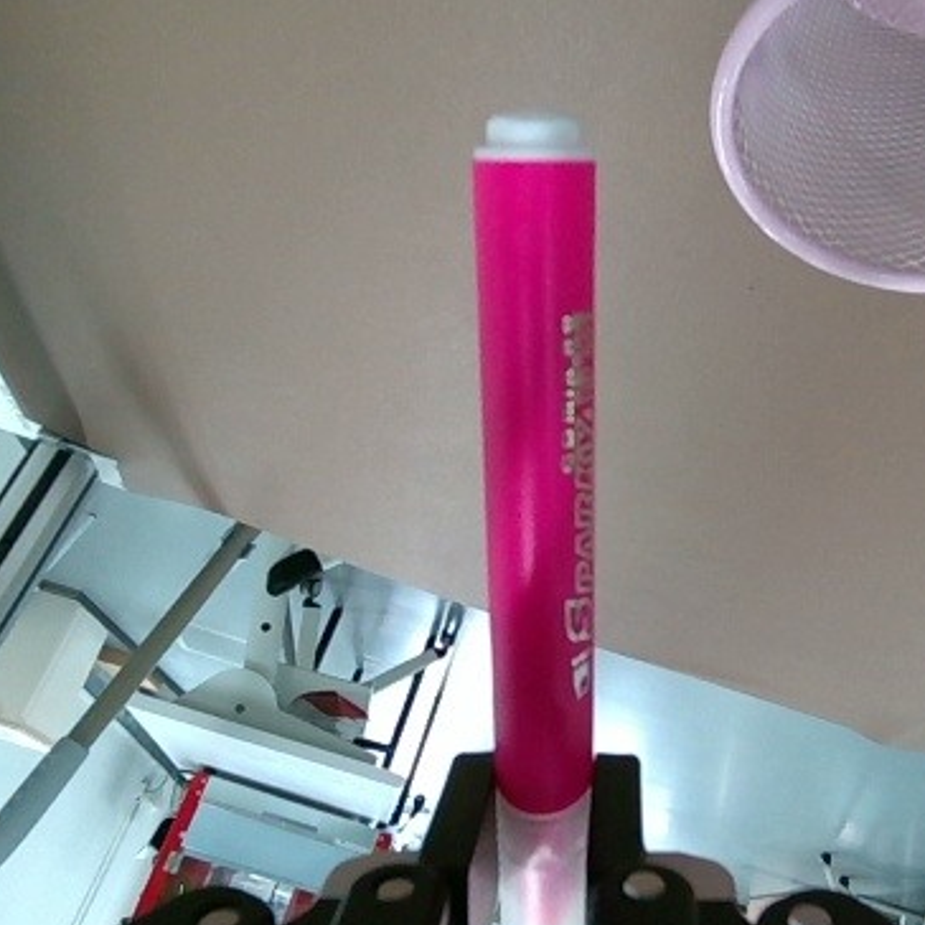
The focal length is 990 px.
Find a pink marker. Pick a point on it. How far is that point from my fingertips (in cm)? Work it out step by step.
Where the fingertips would meet: pixel (543, 810), depth ≈ 16.4 cm
Pink marker: pixel (532, 166), depth ≈ 11.1 cm
Ahead = object depth − fingertip depth = 11.1 − 16.4 = -5.3 cm
Right of the fingertips ≈ 0.2 cm
Down from the fingertips ≈ -9.3 cm
Straight-line distance = √(ahead² + right² + down²) = √((-5.3)² + 0.2² + (-9.3)²) = 10.7 cm
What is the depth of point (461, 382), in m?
0.496
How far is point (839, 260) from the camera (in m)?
0.226
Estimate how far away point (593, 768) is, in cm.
14.7
